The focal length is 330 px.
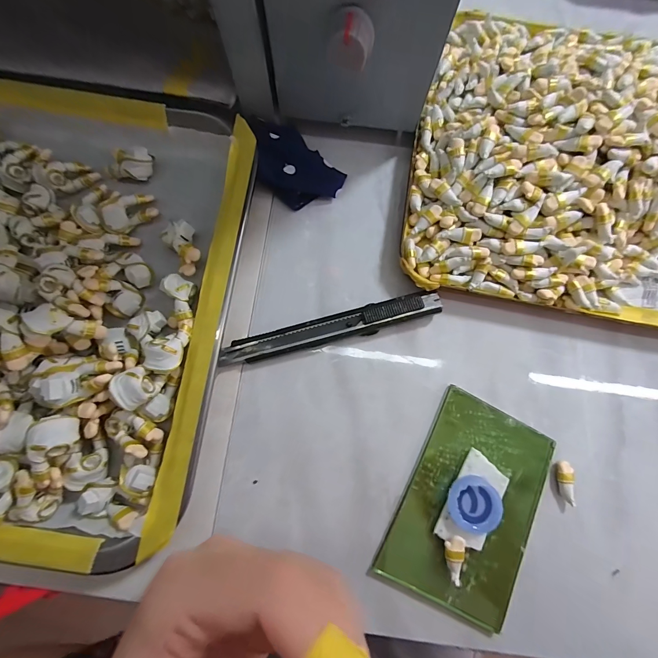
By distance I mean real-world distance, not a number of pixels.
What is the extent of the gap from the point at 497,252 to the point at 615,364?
97mm

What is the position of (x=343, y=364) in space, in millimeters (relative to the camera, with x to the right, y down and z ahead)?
(9, 21, 195)

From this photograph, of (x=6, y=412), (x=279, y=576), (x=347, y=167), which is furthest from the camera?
(x=347, y=167)

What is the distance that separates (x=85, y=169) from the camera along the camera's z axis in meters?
0.209

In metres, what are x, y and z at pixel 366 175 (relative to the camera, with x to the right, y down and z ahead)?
(0.025, -0.101, 0.219)

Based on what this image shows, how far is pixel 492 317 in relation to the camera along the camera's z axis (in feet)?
0.659

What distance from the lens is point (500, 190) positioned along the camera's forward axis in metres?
0.187

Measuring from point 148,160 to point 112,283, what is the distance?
0.085m

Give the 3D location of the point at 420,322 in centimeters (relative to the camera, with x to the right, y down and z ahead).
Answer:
(5.6, -0.4, 20.1)

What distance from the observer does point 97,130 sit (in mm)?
216

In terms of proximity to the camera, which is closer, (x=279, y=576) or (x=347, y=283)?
(x=279, y=576)

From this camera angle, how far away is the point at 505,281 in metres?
0.190

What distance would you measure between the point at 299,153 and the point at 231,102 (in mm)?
50

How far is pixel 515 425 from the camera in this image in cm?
18.5

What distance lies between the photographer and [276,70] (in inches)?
7.25

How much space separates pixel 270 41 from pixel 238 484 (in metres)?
0.233

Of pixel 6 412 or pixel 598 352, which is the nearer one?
pixel 6 412

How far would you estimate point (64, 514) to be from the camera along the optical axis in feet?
0.565

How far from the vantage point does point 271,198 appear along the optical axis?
21.6 centimetres

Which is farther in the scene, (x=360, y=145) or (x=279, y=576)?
(x=360, y=145)

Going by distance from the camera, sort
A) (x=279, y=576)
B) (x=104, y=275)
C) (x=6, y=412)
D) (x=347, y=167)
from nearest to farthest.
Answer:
(x=279, y=576), (x=6, y=412), (x=104, y=275), (x=347, y=167)

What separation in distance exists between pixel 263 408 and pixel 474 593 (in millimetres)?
144

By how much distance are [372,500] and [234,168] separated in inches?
8.10
